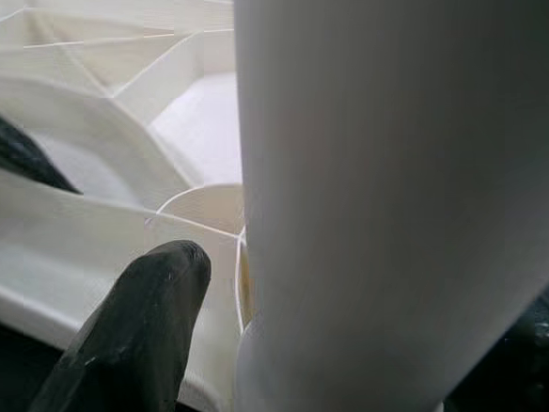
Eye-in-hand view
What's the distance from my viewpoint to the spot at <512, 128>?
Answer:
5.2 centimeters
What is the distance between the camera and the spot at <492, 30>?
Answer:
4.8 centimeters
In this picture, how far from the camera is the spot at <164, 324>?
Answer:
6.5 centimeters
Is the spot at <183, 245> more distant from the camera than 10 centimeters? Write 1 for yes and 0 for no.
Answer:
0
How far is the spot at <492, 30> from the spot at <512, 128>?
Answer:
1.4 centimeters
